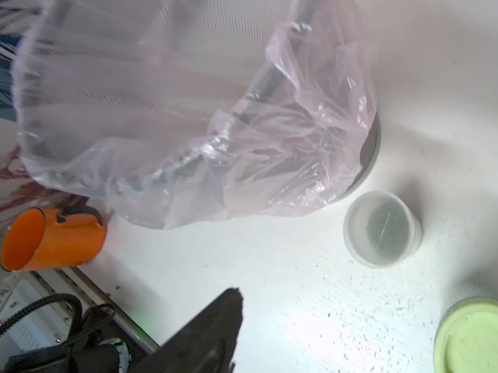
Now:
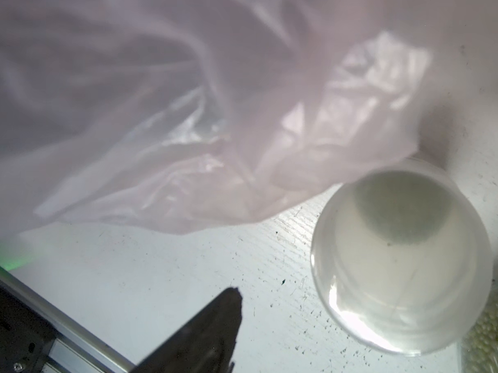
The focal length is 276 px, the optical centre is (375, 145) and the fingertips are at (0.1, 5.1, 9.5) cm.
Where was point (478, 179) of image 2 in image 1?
[443, 223]
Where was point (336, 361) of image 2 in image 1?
out of view
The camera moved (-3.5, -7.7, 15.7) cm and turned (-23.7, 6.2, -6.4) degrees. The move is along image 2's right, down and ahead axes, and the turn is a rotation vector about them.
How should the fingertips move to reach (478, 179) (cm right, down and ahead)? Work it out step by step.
In image 1: (443, 223)
Lens distortion: small
Without the rotation = (443, 223) rotated by (23.7, -6.2, 6.4) degrees = (408, 111)
Disparity in x = 408 - 478 = -70 px
Pixels from centre = 408 - 375 = 33 px
Depth = (focal length · move right - pixels from centre · move ahead) / disparity = (276 · (-3.5) - 33 · 15.7) / (-70) = (-966 - 518.1) / (-70) = -1484.1 / (-70) = 21.2 cm
Right of the camera = (x - centre x) · depth / focal length = (478 - 375) · 21.2 / 276 = 7.9 cm
Down from the camera = (y - centre y) · depth / focal length = (179 - 145) · 21.2 / 276 = 2.6 cm
Offset = (right, down, depth) - fingertips = (7.9, 2.6, 21.2) - (0.1, 5.1, 9.5) = (7.8, -2.5, 11.7) cm
Between the fingers? no
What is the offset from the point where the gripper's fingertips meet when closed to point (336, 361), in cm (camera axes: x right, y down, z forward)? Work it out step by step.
In image 1: out of view, so can't triangulate
Depth ≈ 24.6 cm
Right of the camera ≈ -3.4 cm
Down from the camera ≈ 18.1 cm
Offset = (right, down, depth) - fingertips = (-3.4, 18.1, 24.6) - (0.1, 5.1, 9.5) = (-3.5, 13.0, 15.1) cm
Between the fingers? no
